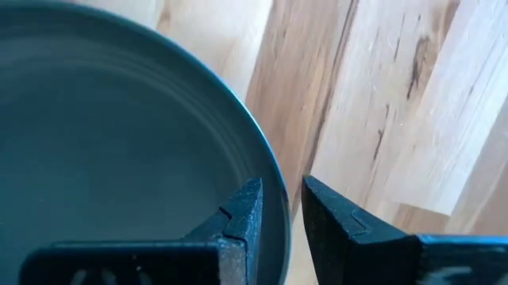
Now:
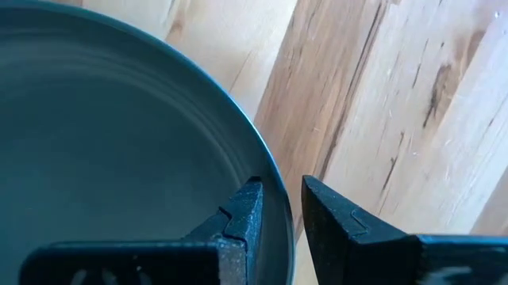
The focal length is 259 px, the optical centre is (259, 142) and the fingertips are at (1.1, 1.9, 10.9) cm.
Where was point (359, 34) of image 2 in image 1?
[339, 13]
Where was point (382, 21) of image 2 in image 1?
[360, 0]
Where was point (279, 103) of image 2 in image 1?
[267, 85]
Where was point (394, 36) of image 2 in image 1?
[372, 13]
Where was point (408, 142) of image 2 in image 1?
[394, 113]
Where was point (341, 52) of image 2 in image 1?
[323, 31]
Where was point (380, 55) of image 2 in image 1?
[361, 32]
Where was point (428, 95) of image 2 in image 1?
[409, 67]
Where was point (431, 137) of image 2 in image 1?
[415, 107]
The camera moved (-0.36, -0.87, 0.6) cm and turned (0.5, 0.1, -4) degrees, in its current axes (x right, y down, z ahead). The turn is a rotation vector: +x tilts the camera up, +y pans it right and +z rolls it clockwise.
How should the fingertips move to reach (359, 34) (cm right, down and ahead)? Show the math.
Match in image 1: (339, 13)
Lens distortion: small
Without the rotation = (339, 13) rotated by (-0.5, -0.1, 4) degrees = (347, 22)
Disparity in x = 347 - 359 = -12 px
Pixels from centre = 347 - 259 = 88 px
Depth = (focal length * move right - pixels from centre * move ahead) / disparity = (259 * (-0.36) - 88 * 0.6) / (-12) = (-93.24 - 52.8) / (-12) = -146.04 / (-12) = 12.2 cm
Right of the camera = (x - centre x) * depth / focal length = (359 - 259) * 12.2 / 259 = 4.7 cm
Down from the camera = (y - centre y) * depth / focal length = (34 - 142) * 12.2 / 259 = -5.1 cm
From the fingertips = (right, down, depth) - fingertips = (4.7, -5.1, 12.2) - (1.1, 1.9, 10.9) = (3.6, -7.0, 1.3) cm
If I closed now, would that point be between the fingertips? no
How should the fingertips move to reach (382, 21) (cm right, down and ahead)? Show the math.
Match in image 1: (360, 0)
Lens distortion: small
Without the rotation = (360, 0) rotated by (-0.5, -0.1, 4) degrees = (369, 10)
Disparity in x = 369 - 382 = -13 px
Pixels from centre = 369 - 259 = 110 px
Depth = (focal length * move right - pixels from centre * move ahead) / disparity = (259 * (-0.36) - 110 * 0.6) / (-13) = (-93.24 - 66) / (-13) = -159.24 / (-13) = 12.2 cm
Right of the camera = (x - centre x) * depth / focal length = (382 - 259) * 12.2 / 259 = 5.8 cm
Down from the camera = (y - centre y) * depth / focal length = (21 - 142) * 12.2 / 259 = -5.7 cm
From the fingertips = (right, down, depth) - fingertips = (5.8, -5.7, 12.2) - (1.1, 1.9, 10.9) = (4.7, -7.6, 1.3) cm
If I closed now, would that point be between the fingertips? no
